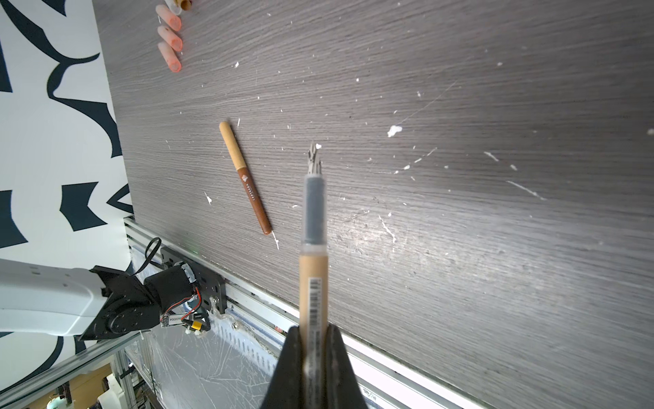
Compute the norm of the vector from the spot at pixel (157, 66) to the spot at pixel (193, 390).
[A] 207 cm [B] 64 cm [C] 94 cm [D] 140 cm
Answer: [B] 64 cm
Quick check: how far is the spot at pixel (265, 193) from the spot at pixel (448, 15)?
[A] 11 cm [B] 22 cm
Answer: [B] 22 cm
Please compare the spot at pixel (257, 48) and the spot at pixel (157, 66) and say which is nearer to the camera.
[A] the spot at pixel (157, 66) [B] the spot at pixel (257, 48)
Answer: [B] the spot at pixel (257, 48)
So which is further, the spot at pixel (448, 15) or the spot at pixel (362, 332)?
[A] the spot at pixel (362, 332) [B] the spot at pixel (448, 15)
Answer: [A] the spot at pixel (362, 332)
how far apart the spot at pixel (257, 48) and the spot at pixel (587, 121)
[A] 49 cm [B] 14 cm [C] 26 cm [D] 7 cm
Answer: [C] 26 cm
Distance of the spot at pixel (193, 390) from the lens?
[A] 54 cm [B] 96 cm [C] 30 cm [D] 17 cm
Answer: [A] 54 cm
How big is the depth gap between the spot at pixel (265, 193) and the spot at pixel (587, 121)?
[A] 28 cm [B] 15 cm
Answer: [B] 15 cm
